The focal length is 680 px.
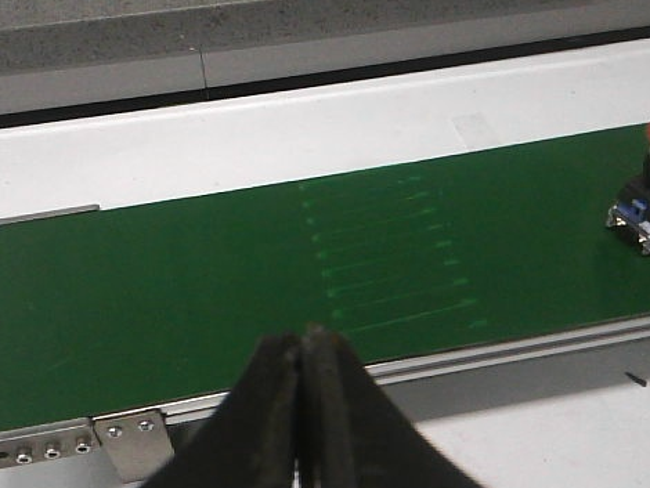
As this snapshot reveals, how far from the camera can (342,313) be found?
37.8cm

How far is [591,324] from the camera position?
369mm

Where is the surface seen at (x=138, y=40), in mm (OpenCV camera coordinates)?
(-158, -172, 567)

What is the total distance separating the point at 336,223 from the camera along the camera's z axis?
0.42 meters

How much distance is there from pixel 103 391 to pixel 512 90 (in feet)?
1.49

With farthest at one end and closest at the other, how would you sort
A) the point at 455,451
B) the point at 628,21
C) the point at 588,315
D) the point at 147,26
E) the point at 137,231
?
1. the point at 628,21
2. the point at 147,26
3. the point at 137,231
4. the point at 455,451
5. the point at 588,315

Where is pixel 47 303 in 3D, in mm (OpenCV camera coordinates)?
(-159, 34, 387)

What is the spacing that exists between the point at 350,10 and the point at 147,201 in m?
0.24

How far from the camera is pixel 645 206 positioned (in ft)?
1.25

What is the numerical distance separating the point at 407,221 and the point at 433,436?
5.04 inches

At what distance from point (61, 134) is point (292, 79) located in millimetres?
215

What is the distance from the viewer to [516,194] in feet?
1.43

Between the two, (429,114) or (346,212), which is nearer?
(346,212)

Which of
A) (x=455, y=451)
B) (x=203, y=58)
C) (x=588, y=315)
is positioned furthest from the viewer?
(x=203, y=58)

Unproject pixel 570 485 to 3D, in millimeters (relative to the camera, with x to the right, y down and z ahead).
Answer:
(133, 131, 382)

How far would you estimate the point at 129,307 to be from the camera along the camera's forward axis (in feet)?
1.26

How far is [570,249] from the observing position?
0.40m

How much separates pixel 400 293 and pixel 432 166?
11.1 centimetres

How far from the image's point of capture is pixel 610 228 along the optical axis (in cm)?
41.3

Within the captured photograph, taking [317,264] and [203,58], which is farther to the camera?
[203,58]

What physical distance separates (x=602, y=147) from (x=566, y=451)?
0.20 m

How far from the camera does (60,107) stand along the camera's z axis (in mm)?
607
